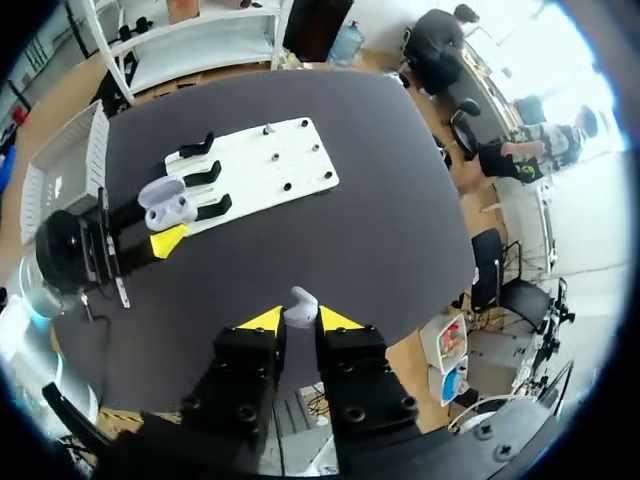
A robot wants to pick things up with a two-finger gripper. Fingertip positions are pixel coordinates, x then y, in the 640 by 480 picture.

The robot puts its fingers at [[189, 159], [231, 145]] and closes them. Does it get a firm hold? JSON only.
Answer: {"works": false, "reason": "slips"}

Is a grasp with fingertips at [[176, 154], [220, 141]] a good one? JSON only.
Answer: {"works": true}

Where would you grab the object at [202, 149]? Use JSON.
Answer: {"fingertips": [[178, 157], [219, 143]]}

